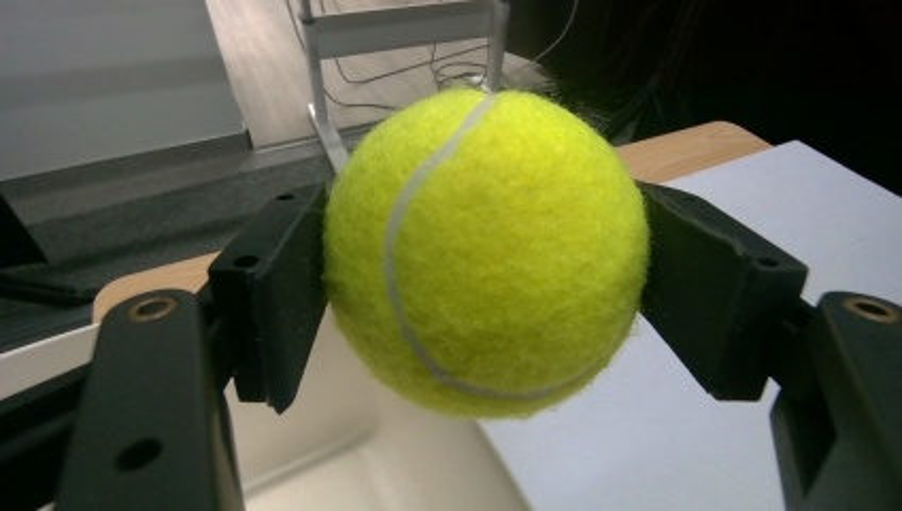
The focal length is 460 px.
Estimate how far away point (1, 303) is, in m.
1.15
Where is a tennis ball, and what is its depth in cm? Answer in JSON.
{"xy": [486, 235], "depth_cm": 8.4}
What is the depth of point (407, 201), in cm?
8.6
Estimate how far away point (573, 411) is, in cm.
31.1
